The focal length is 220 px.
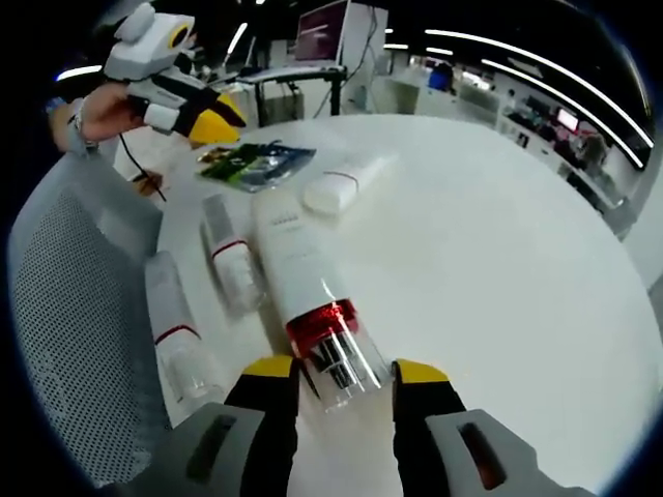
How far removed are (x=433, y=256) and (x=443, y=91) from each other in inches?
117.53

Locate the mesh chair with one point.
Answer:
(73,342)

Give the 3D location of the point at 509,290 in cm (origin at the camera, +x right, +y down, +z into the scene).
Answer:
(15.4, 3.0, 16.0)

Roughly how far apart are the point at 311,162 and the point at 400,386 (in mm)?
288

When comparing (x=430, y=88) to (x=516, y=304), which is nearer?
(x=516, y=304)

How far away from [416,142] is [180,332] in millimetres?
459

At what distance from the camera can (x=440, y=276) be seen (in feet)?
0.55

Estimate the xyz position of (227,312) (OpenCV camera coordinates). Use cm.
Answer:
(-8.2, 3.8, 13.7)

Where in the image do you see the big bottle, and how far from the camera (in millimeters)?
(300, 269), 118 millimeters

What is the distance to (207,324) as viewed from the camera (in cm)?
12.9

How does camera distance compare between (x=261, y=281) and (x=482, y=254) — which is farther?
(x=482, y=254)

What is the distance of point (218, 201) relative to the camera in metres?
0.17

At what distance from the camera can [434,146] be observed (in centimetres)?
37.5

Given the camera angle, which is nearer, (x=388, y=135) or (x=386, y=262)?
(x=386, y=262)

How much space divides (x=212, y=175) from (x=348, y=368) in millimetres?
307

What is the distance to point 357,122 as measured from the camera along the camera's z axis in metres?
0.44

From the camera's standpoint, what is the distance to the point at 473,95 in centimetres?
122.2

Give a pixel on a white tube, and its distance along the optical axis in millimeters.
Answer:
(345, 181), 198 millimeters

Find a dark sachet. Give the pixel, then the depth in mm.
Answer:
[254, 164], 272 mm

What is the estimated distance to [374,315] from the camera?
144mm

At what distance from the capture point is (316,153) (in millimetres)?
305
